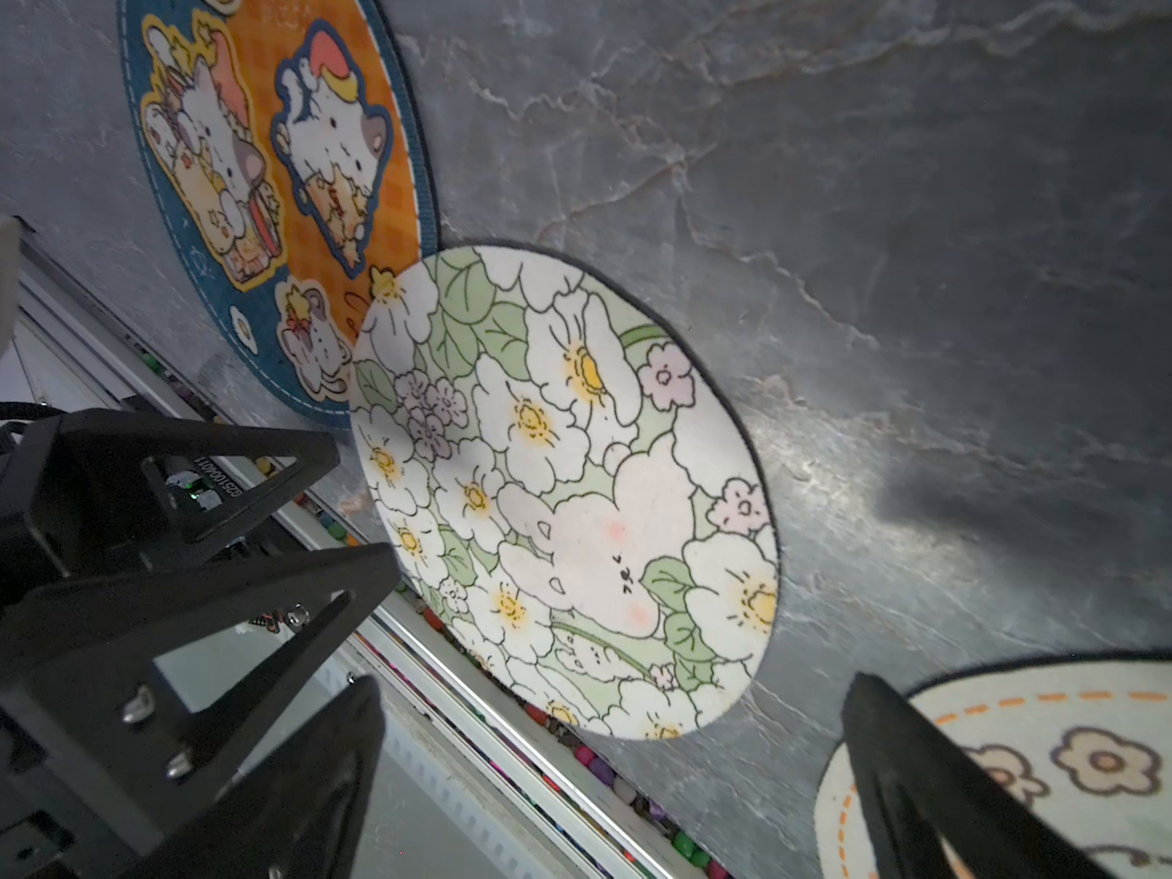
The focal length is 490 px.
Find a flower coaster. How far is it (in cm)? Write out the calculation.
Position in the image: (562, 474)
Endpoints: (417, 264), (713, 718)
Apparent size = sqrt((713 - 417)**2 + (718 - 264)**2) = 542 px
Real size ~ 17.0 cm
Depth = focal length * real size / apparent size = 490 * 17.0 / 542 = 15.4 cm
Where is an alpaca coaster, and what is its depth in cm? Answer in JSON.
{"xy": [283, 160], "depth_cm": 17.2}
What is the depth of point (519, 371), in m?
0.155
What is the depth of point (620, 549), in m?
0.161
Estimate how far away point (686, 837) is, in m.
0.208
